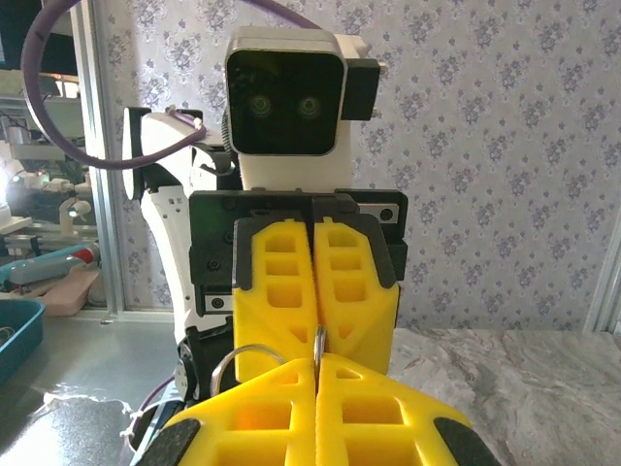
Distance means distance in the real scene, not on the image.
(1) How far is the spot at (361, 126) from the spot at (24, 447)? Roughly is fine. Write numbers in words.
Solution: Sixty-seven centimetres
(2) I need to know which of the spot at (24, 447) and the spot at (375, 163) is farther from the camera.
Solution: The spot at (375, 163)
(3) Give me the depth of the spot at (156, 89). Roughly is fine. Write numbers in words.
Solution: Sixty-six centimetres
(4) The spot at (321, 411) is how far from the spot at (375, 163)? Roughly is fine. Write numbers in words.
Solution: Sixty-seven centimetres
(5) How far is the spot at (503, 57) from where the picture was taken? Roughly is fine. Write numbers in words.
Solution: Sixty-seven centimetres
